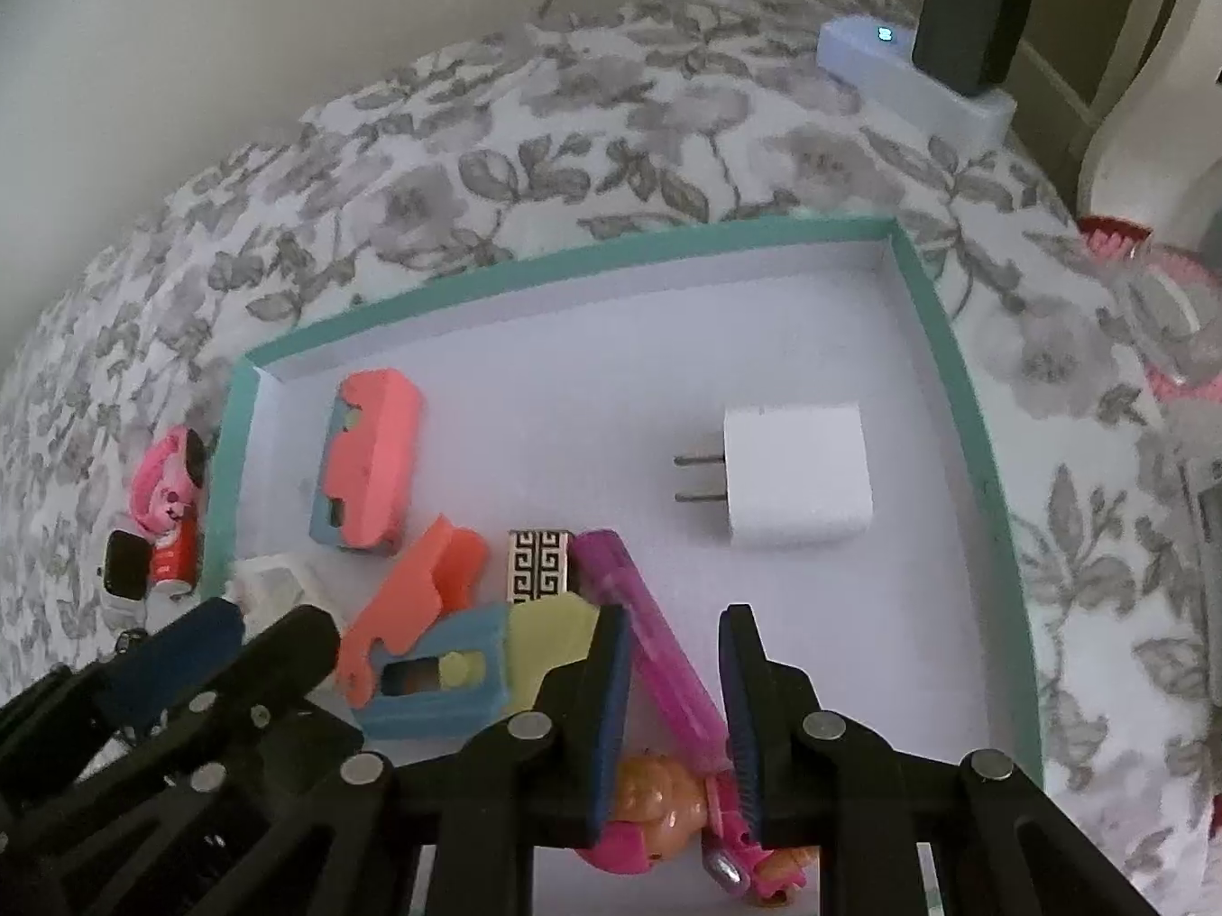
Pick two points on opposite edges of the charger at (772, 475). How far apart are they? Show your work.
True size ≈ 4.1 cm
Edges: (770, 407), (776, 546)
Apparent size = √((776 − 770)² + (546 − 407)²) = 139 px
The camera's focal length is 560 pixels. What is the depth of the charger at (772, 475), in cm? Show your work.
Depth = focal length × true size ÷ apparent size = 560 × 4.1 ÷ 139 = 16.5 cm
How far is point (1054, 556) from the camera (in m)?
0.166
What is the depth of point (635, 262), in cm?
19.9
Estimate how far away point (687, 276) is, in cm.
20.7
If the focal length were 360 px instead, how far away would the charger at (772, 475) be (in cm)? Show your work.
Depth = focal length × true size ÷ apparent size = 360 × 4.1 ÷ 139 = 10.6 cm
